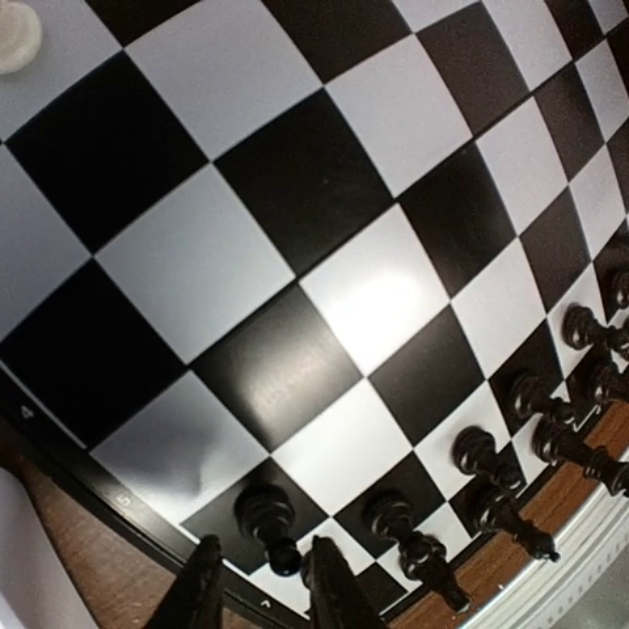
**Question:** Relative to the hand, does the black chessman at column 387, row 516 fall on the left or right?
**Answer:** right

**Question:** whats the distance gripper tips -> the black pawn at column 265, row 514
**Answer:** 1.4 cm

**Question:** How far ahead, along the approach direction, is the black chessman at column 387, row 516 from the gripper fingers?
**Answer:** 2.4 cm

